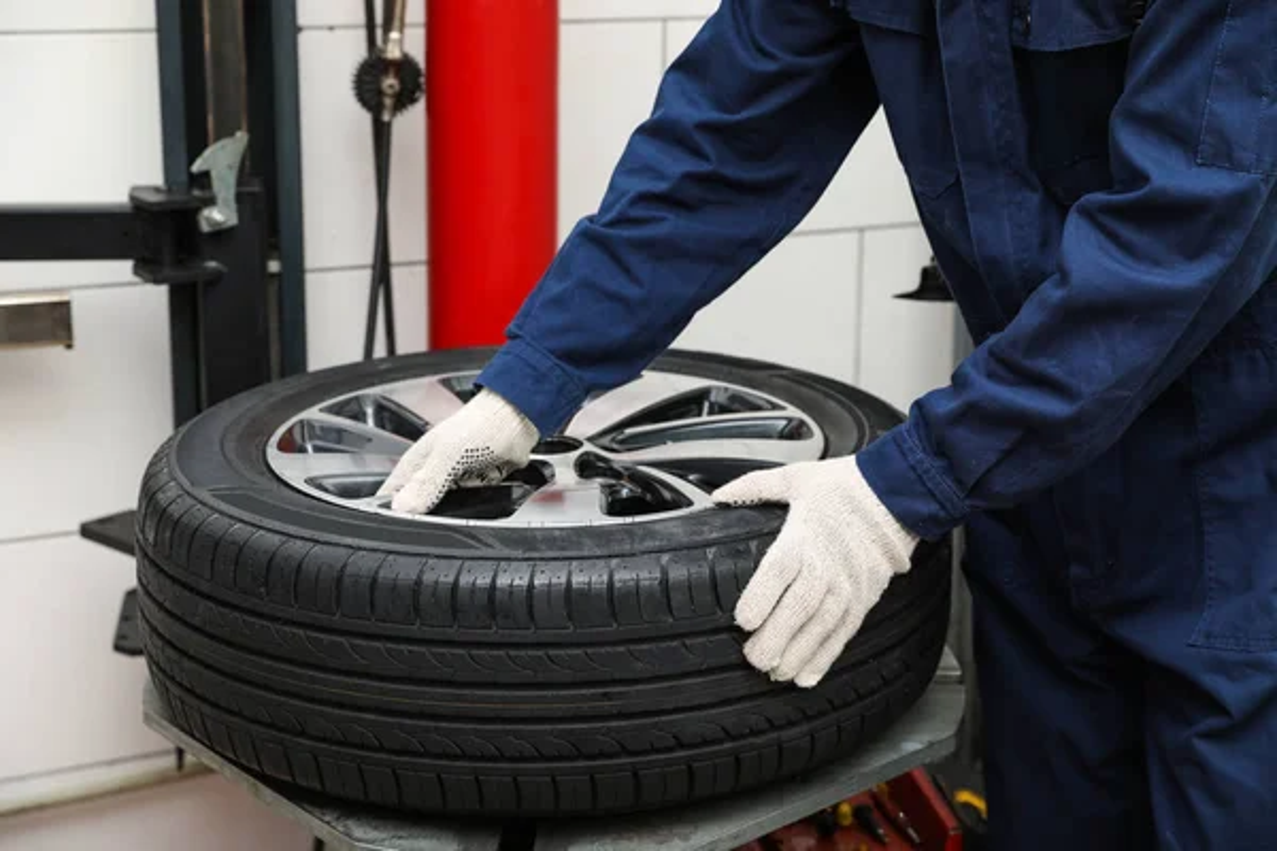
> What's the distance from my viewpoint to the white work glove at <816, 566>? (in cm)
around 188.0cm
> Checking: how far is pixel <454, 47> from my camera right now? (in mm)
around 2452mm
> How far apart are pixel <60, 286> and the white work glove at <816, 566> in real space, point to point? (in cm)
around 105.6cm
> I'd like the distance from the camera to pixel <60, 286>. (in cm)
around 256.5cm
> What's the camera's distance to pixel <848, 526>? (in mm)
around 1896mm
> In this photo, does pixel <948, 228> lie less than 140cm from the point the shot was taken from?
nope
